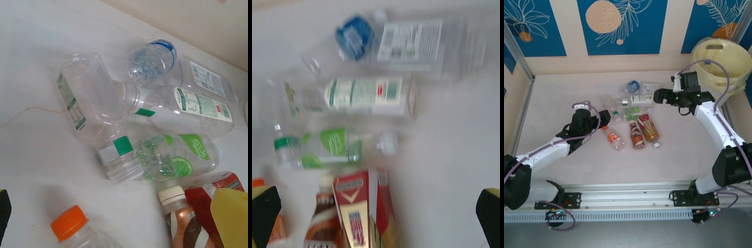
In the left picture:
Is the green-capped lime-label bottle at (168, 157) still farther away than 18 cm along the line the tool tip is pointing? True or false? false
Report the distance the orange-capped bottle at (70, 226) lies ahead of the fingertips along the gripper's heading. 0.048 m
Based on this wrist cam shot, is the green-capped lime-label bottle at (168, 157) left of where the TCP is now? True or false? false
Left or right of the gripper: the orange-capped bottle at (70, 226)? left
